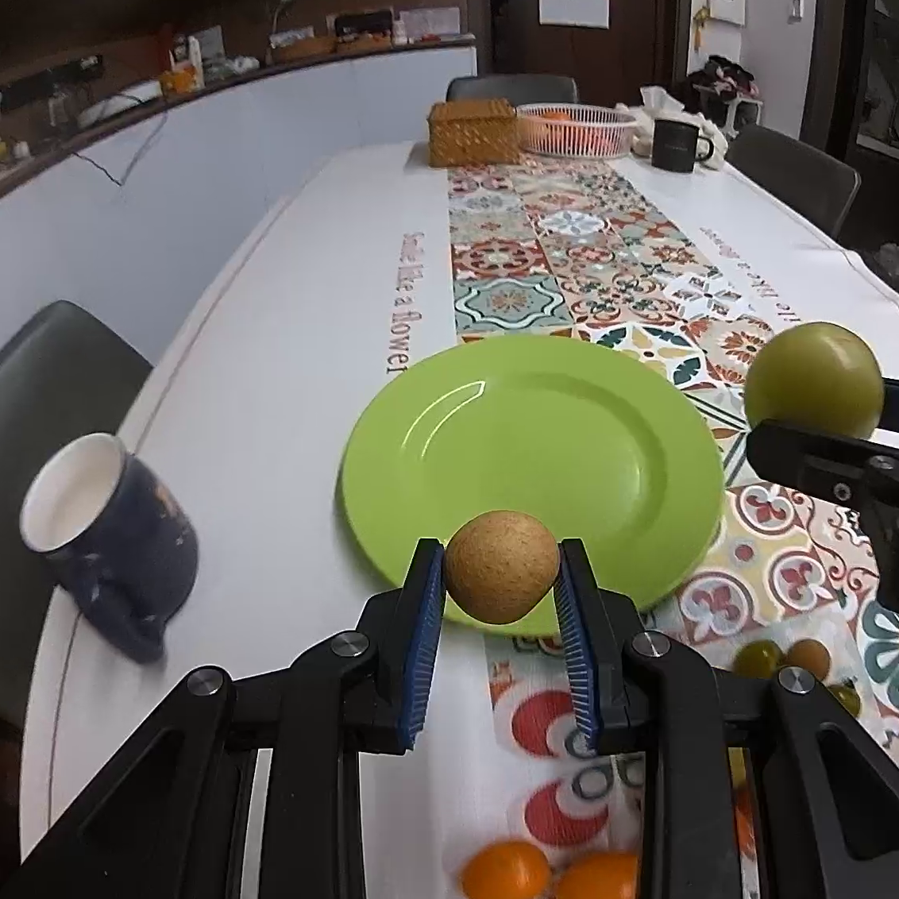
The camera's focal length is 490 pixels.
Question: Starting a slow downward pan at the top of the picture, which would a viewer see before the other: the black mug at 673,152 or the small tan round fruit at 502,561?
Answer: the black mug

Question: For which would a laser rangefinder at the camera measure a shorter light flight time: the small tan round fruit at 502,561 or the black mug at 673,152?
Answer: the small tan round fruit

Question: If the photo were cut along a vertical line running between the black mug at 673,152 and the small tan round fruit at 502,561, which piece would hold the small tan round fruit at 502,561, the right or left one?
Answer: left

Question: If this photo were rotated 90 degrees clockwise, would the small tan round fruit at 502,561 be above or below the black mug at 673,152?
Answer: above

